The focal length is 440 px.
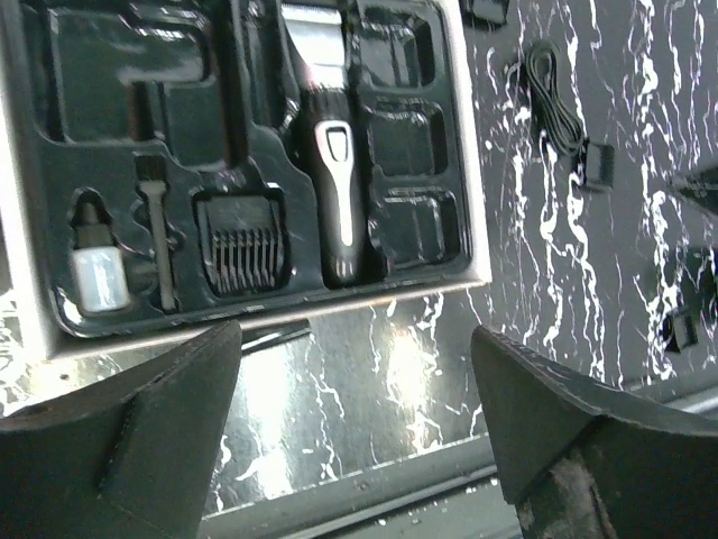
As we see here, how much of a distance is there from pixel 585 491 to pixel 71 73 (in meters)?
0.306

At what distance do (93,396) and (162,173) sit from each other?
0.576 feet

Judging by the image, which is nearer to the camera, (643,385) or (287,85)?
(287,85)

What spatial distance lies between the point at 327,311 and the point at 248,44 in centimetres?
16.5

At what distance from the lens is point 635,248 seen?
47.7 cm

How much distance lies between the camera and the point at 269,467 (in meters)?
0.304

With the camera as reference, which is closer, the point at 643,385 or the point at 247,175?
the point at 247,175

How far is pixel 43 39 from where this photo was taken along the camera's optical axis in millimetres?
230

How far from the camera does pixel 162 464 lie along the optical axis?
90 millimetres

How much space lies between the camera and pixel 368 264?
29.3cm

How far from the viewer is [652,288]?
489mm

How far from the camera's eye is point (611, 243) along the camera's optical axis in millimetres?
460

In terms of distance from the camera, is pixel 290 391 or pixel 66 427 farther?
pixel 290 391

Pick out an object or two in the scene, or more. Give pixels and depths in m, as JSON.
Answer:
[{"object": "clipper", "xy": [334, 185], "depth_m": 0.273}, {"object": "box", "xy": [393, 297], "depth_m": 0.281}]

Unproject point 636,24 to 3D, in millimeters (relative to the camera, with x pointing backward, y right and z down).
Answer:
(-481, 307, -278)

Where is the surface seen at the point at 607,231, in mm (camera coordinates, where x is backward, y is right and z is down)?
(-458, 260, -44)

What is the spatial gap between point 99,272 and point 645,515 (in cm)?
23.4

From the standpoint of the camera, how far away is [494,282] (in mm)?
391
